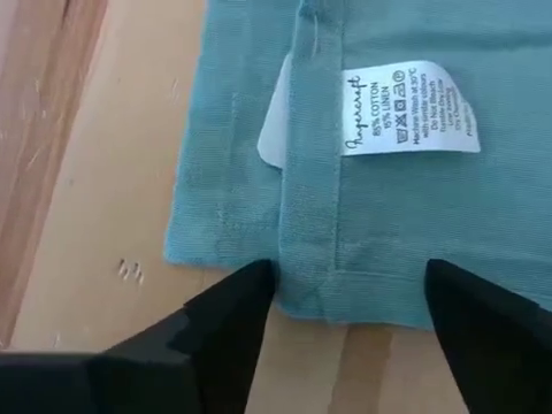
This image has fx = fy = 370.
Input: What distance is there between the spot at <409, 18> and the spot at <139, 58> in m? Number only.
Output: 0.081
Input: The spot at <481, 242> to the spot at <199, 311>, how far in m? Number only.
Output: 0.082
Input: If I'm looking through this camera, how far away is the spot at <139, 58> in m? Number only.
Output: 0.112
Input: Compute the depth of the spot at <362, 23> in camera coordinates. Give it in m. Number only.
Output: 0.111
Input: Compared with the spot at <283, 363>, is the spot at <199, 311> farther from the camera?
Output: No
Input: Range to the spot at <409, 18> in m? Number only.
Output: 0.110
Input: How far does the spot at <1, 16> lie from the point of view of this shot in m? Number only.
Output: 0.112
